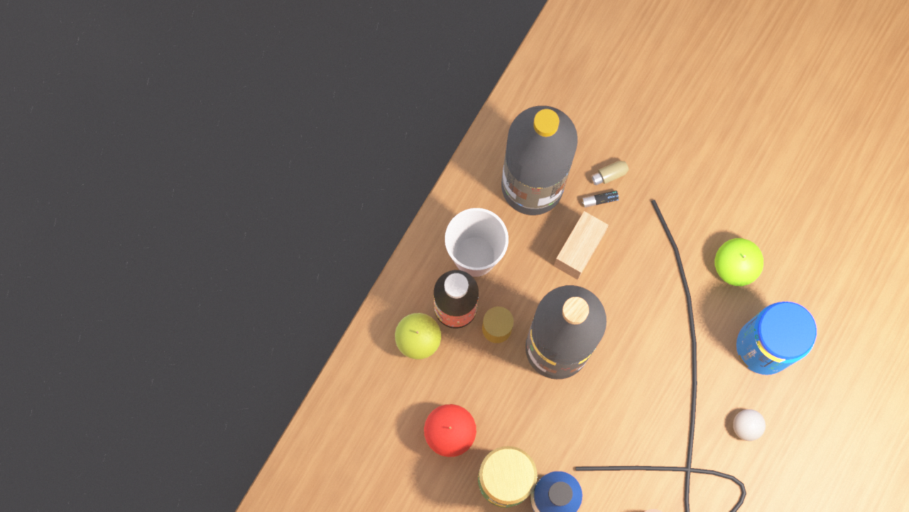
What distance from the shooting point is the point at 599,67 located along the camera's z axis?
219.1 centimetres

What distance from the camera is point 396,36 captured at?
9.757ft

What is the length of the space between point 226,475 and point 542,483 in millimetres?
995

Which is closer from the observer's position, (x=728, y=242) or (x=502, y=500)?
(x=502, y=500)

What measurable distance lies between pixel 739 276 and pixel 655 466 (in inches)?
11.01

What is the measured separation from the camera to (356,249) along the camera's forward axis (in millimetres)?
2889

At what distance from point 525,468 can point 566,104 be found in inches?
21.05

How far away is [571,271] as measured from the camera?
2101mm

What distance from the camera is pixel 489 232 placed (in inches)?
82.64

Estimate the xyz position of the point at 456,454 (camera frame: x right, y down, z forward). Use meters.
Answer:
(0.003, 0.262, 2.037)

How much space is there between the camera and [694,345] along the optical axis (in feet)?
6.906

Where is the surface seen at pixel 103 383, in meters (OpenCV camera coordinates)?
(-0.647, 0.235, 2.836)

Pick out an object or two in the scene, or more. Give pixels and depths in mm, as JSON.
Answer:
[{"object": "bottle", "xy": [557, 493], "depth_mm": 1931}]

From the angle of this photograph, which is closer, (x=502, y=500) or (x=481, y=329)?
(x=502, y=500)

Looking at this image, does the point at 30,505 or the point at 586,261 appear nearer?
the point at 586,261

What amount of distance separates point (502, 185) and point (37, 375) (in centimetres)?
113.9

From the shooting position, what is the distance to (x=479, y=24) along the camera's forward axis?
298.0cm

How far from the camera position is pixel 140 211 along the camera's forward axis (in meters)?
2.902
